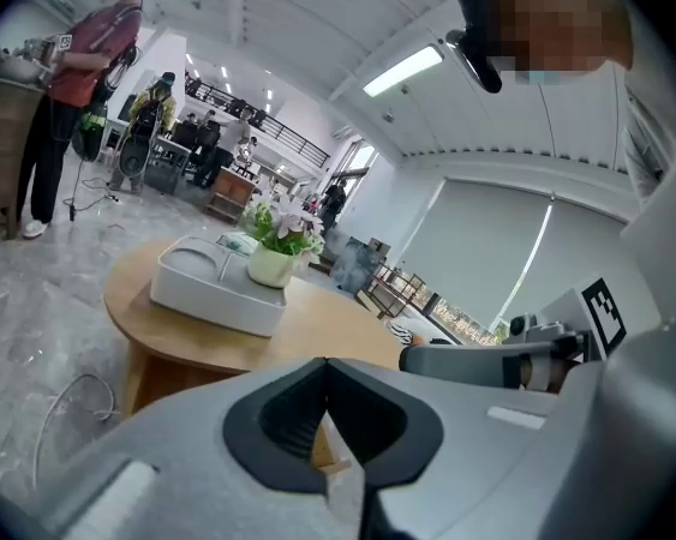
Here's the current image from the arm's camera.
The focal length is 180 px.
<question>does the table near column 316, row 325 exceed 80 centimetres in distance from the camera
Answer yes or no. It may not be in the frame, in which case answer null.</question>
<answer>no</answer>
